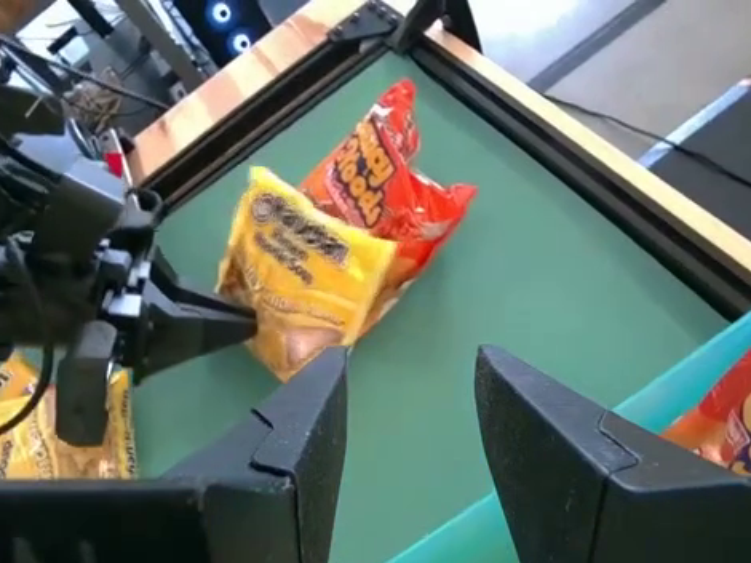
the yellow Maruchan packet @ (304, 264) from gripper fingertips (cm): 22.7
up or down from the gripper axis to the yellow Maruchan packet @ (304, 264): down
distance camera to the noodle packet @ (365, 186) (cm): 34.0
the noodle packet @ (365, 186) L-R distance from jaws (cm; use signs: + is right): -1.7
